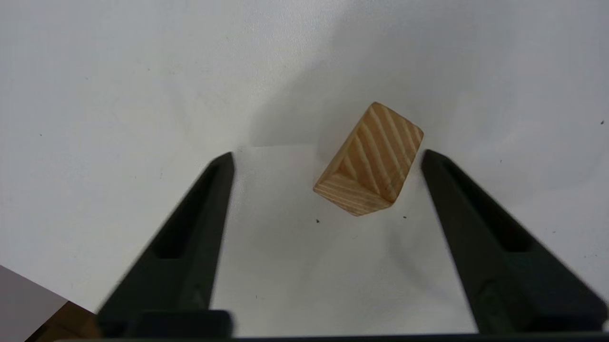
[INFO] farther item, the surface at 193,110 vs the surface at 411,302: The surface at 411,302.
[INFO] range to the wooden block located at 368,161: 114 millimetres.
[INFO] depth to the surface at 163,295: 66 millimetres.
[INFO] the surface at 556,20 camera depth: 102 millimetres.
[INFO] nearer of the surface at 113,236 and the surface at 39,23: The surface at 39,23.
